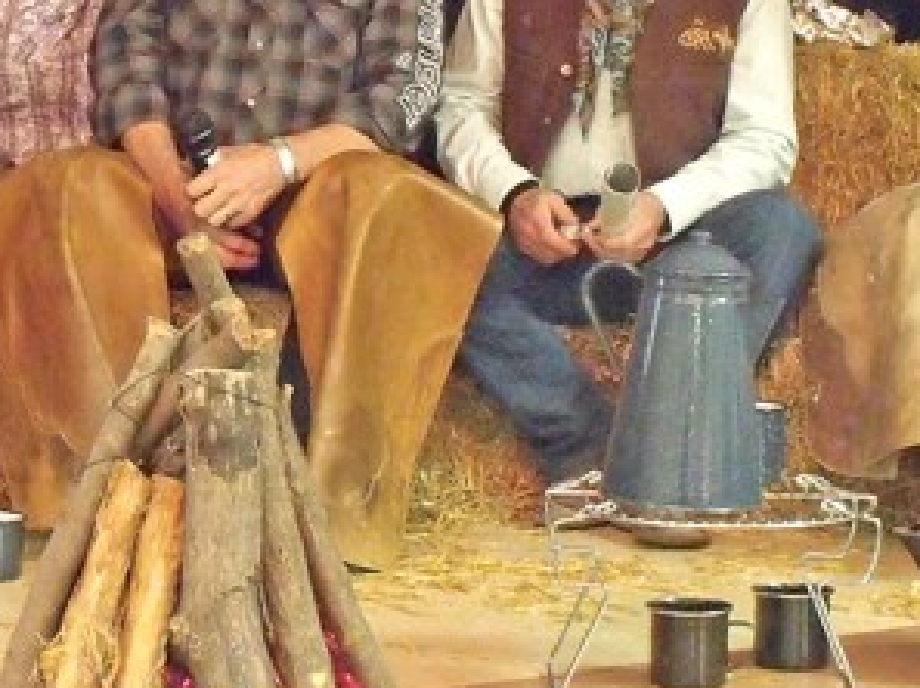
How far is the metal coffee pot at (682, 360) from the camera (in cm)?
311.9
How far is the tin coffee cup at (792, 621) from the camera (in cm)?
324.8
